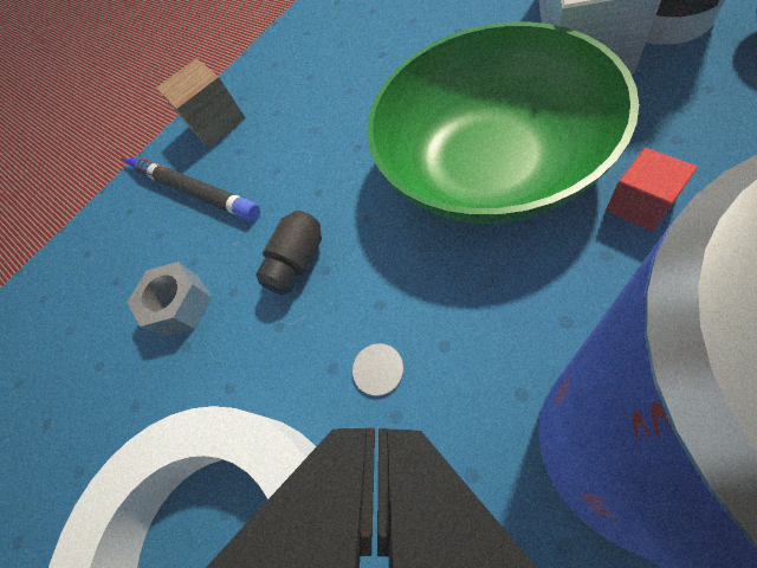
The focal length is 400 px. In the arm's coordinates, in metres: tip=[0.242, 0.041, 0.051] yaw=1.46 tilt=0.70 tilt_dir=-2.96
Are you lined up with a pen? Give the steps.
Pen: pixel (196, 188)
Where the gripper would land if lowered vertically: (417, 452)
Gap right in the image: about -0.128 m
Gap up in the image: about 0.144 m
Image right, in the arm's axes = (cos(yaw), sin(yaw)) = (cos(1.46), sin(1.46)) = (0.111, 0.994)
Image up, in the arm's axes = (-sin(yaw), cos(yaw)) = (-0.994, 0.111)
Move = gap right * image right + gap up * image up = -0.128 * (0.111, 0.994) + 0.144 * (-0.994, 0.111) = (-0.157, -0.111) m
Target = tip + move = (0.242, 0.041) + (-0.157, -0.111) = (0.085, -0.070) m
Distance to move = sqrt((-0.157)^2 + (-0.111)^2) = 0.192 m
Lined up (within 0.02 m)? 0.192 >= 0.02, so no
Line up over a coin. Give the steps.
Coin: pixel (377, 369)
Where the gripper would land if lowered vertically: (417, 452)
Gap right in the image: about -0.016 m
Gap up in the image: about 0.033 m
Image right, in the arm's axes = (cos(yaw), sin(yaw)) = (cos(1.46), sin(1.46)) = (0.111, 0.994)
Image up, in the arm's axes = (-sin(yaw), cos(yaw)) = (-0.994, 0.111)
Move = gap right * image right + gap up * image up = -0.016 * (0.111, 0.994) + 0.033 * (-0.994, 0.111) = (-0.035, -0.012) m
Target = tip + move = (0.242, 0.041) + (-0.035, -0.012) = (0.207, 0.029) m
Distance to move = sqrt((-0.035)^2 + (-0.012)^2) = 0.037 m
Lined up already (within 0.02 m)? 0.037 >= 0.02, so no
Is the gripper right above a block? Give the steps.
Block: pixel (649, 188)
Where the gripper would land if lowered vertically: (417, 452)
Gap right in the image: about 0.100 m
Gap up in the image: about 0.098 m
Image right, in the arm's axes = (cos(yaw), sin(yaw)) = (cos(1.46), sin(1.46)) = (0.111, 0.994)
Image up, in the arm's axes = (-sin(yaw), cos(yaw)) = (-0.994, 0.111)
Move = gap right * image right + gap up * image up = 0.100 * (0.111, 0.994) + 0.098 * (-0.994, 0.111) = (-0.086, 0.110) m
Target = tip + move = (0.242, 0.041) + (-0.086, 0.110) = (0.156, 0.151) m
Distance to move = sqrt((-0.086)^2 + 0.110^2) = 0.140 m
Lined up (within 0.02 m)? 0.140 >= 0.02, so no
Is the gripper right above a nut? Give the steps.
Nut: pixel (159, 296)
Where the gripper would land if lowered vertically: (417, 452)
Gap right in the image: about -0.136 m
Gap up in the image: about 0.076 m
Image right, in the arm's axes = (cos(yaw), sin(yaw)) = (cos(1.46), sin(1.46)) = (0.111, 0.994)
Image up, in the arm's axes = (-sin(yaw), cos(yaw)) = (-0.994, 0.111)
Move = gap right * image right + gap up * image up = -0.136 * (0.111, 0.994) + 0.076 * (-0.994, 0.111) = (-0.091, -0.127) m
Target = tip + move = (0.242, 0.041) + (-0.091, -0.127) = (0.151, -0.086) m
Distance to move = sqrt((-0.091)^2 + (-0.127)^2) = 0.156 m
Lined up (within 0.02 m)? 0.156 >= 0.02, so no
